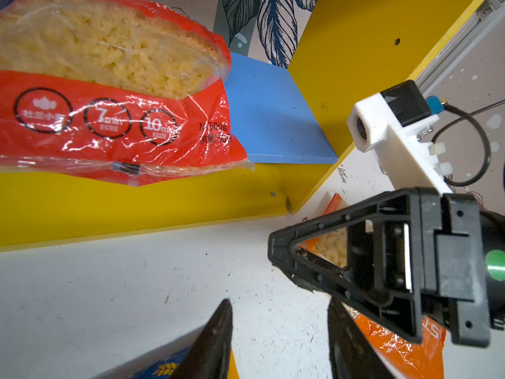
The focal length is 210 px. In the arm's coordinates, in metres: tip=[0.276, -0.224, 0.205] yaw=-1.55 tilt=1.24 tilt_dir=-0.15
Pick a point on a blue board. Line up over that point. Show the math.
Blue board: pixel (277, 129)
Spot straight below the gripper: (200, 353)
Error right in the image ~ 0.020 m
Error up in the image ~ 0.197 m
Image right, in the arm's axes = (cos(yaw), sin(yaw)) = (cos(-1.55), sin(-1.55)) = (0.021, -1.000)
Image up, in the arm's axes = (-sin(yaw), cos(yaw)) = (1.000, 0.021)
Move = error right * image right + error up * image up = 0.020 * (0.021, -1.000) + 0.197 * (1.000, 0.021) = (0.197, -0.016) m
Target = tip + move = (0.276, -0.224) + (0.197, -0.016) = (0.473, -0.240) m
Length of the move = sqrt(0.197**2 + (-0.016)**2) = 0.198 m
Lined up already (within 0.02 m)? 0.198 >= 0.02, so no
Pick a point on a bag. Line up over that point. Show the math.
Bag: pixel (104, 99)
Spot straight below the gripper: (200, 353)
Error right in the image ~ -0.109 m
Error up in the image ~ 0.090 m
Image right, in the arm's axes = (cos(yaw), sin(yaw)) = (cos(-1.55), sin(-1.55)) = (0.021, -1.000)
Image up, in the arm's axes = (-sin(yaw), cos(yaw)) = (1.000, 0.021)
Move = error right * image right + error up * image up = -0.109 * (0.021, -1.000) + 0.090 * (1.000, 0.021) = (0.088, 0.111) m
Target = tip + move = (0.276, -0.224) + (0.088, 0.111) = (0.364, -0.113) m
Length of the move = sqrt(0.088**2 + 0.111**2) = 0.142 m
Lined up already (within 0.02 m)? 0.142 >= 0.02, so no
